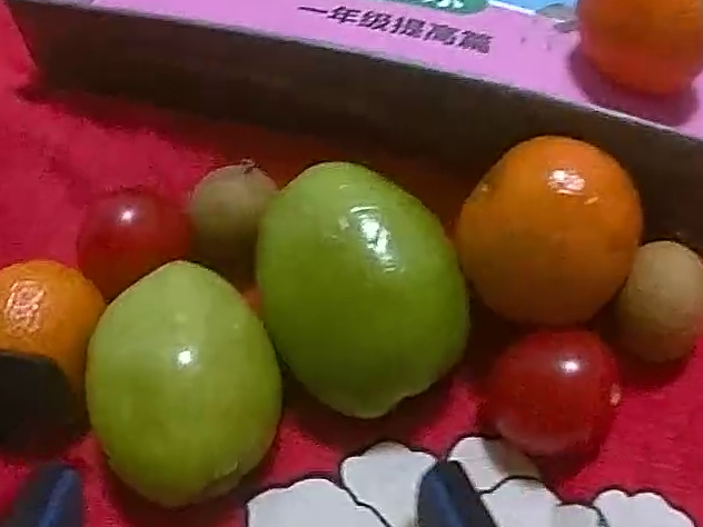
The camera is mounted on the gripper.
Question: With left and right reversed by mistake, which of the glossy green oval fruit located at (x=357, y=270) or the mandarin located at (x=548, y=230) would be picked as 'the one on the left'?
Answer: the mandarin

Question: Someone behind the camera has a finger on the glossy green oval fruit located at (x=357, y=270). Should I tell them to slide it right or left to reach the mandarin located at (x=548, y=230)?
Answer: right

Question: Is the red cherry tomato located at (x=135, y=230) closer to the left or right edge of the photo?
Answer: left

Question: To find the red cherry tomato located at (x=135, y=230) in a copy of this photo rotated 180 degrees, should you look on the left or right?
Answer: right

